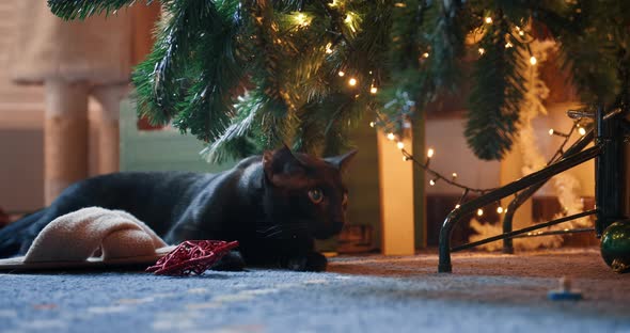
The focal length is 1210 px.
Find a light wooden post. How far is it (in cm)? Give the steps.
Location: (396, 197)
Edge pixels: (381, 131), (399, 254)
Span in pixels = sqrt((399 - 381)^2 + (254 - 131)^2) = 124 px
Physical span ≈ 22.9 cm
Depth = focal length * physical span / span in pixels = 1210 * 22.9 / 124 = 223.5 cm
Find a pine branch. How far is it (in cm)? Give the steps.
Location: (494, 94)
Edge pixels: (488, 159), (501, 16)
Span in pixels = sqrt((501 - 488)^2 + (159 - 16)^2) = 144 px
Physical span ≈ 16.5 cm
Depth = focal length * physical span / span in pixels = 1210 * 16.5 / 144 = 138.6 cm
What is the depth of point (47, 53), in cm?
273.2
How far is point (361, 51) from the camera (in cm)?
165.7
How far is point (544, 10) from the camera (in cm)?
141.2
